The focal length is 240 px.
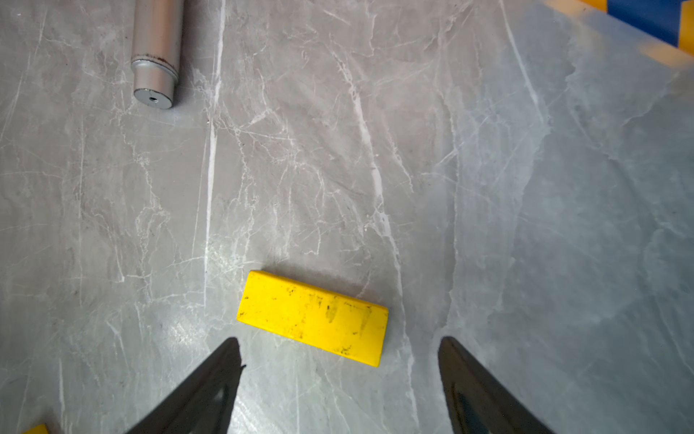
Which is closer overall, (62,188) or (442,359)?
(442,359)

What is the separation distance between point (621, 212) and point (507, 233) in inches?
2.68

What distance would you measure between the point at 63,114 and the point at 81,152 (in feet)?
0.15

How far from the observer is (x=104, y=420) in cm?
16.3

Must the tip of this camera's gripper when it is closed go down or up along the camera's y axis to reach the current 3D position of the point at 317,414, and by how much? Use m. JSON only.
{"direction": "down", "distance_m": 0.064}

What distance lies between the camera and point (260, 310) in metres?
0.15

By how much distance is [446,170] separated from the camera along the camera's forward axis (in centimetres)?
16.8

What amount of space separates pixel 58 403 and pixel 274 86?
0.868 ft

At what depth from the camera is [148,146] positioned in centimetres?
20.2

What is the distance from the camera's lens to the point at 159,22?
191 millimetres

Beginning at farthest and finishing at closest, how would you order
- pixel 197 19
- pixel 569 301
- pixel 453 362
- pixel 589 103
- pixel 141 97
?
pixel 197 19 → pixel 141 97 → pixel 589 103 → pixel 569 301 → pixel 453 362

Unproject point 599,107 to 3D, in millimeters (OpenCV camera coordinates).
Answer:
(176, -66, 164)

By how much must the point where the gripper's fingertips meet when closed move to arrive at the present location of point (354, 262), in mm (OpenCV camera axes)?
(9, -19, 68)

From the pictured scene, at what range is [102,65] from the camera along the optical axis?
227 millimetres

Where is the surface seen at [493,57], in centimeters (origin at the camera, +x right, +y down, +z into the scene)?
(11.4, -10.7, 18.0)

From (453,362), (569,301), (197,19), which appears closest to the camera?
(453,362)

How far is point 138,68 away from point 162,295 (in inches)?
6.32

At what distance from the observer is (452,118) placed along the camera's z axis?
0.17 m

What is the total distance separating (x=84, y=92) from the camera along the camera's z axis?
223 millimetres

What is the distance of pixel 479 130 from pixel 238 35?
8.36 inches

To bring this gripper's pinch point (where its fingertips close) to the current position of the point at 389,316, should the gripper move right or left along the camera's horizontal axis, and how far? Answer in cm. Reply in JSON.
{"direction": "right", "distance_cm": 3.1}

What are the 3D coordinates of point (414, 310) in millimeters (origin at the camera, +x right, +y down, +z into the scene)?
(47, 58, 153)

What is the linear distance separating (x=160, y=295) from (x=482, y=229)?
0.746ft

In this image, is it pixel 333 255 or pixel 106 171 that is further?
pixel 106 171

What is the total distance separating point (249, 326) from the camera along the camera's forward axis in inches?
6.42

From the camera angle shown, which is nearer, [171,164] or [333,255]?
[333,255]

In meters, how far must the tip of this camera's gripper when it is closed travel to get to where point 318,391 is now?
0.08
